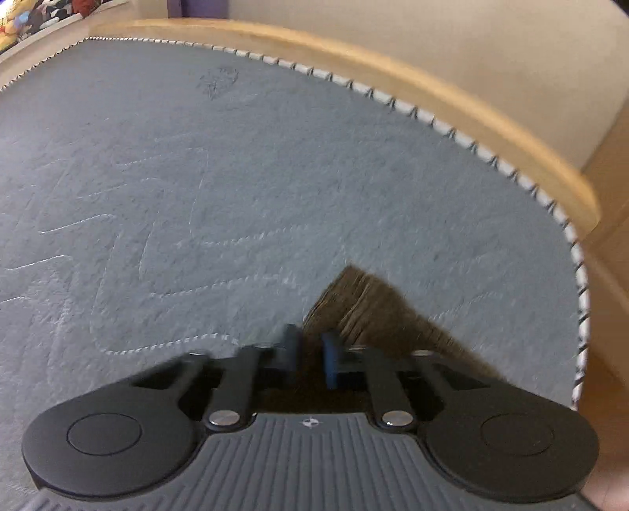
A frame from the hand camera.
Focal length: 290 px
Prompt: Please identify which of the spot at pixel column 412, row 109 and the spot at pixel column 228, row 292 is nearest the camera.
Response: The spot at pixel column 228, row 292

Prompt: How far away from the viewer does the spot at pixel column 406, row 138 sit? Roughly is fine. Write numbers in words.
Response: Thirty-six centimetres

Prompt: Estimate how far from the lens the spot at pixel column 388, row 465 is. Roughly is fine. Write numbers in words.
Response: Five centimetres

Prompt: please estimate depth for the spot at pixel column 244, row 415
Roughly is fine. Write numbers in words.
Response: Six centimetres

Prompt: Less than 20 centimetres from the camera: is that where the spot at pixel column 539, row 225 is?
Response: No

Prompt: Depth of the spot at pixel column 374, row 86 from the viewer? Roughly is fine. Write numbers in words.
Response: Thirty-nine centimetres

